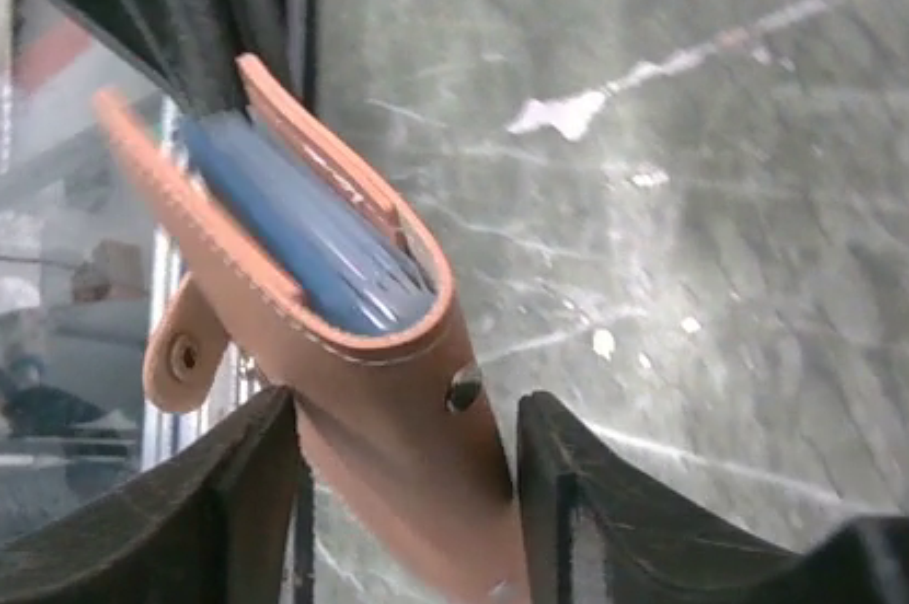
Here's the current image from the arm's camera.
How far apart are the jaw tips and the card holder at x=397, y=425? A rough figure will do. 2 centimetres
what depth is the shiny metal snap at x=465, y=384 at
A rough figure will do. 13 centimetres
